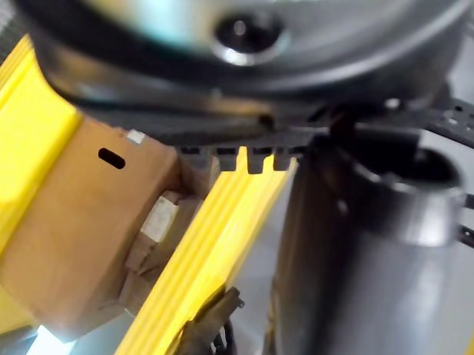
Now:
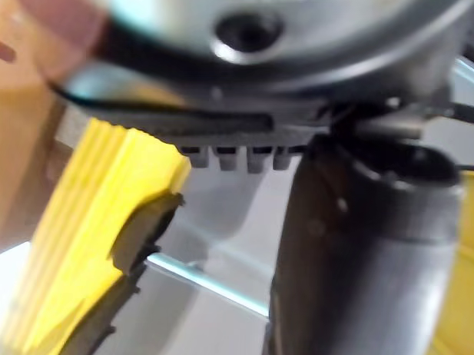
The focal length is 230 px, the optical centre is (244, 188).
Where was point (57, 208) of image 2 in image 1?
[149, 305]
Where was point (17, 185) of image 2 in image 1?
[105, 268]
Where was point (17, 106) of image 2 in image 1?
[121, 203]
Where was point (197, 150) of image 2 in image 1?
on the gripper
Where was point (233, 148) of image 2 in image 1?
on the gripper
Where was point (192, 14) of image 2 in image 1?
moved
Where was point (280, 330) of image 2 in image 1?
on the gripper
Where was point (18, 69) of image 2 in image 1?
[128, 176]
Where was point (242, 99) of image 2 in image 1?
on the gripper
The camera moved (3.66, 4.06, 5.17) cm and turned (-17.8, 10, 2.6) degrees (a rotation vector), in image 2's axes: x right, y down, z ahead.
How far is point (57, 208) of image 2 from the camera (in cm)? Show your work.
Match in image 1: (149, 305)
Lens distortion: small
Corrected for the turn = (149, 305) rotated by (17.8, -10, -2.6) degrees = (115, 236)
Parallax in x = 115 − 57 = 58 px
Pixels from centre = 115 − 244 = -129 px
Depth = (focal length × move right − pixels from centre × move ahead) ÷ parallax = (230 × 3.66 − (-129) × 5.17) ÷ 58 = (841.8 − (-666.93)) ÷ 58 = 1508.73 ÷ 58 = 26.0 cm
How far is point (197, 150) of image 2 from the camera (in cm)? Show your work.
Match in image 1: it moves with the camera, so can't triangulate
Estimated depth ≈ 10.2 cm
